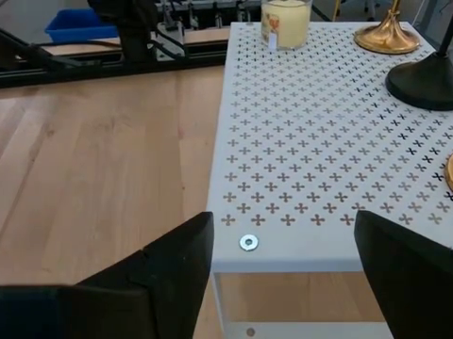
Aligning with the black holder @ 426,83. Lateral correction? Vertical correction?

right 12.4 cm, up 3.7 cm

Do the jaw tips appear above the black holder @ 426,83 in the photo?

no

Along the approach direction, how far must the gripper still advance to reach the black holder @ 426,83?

around 15.3 cm

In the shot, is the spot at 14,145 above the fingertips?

yes

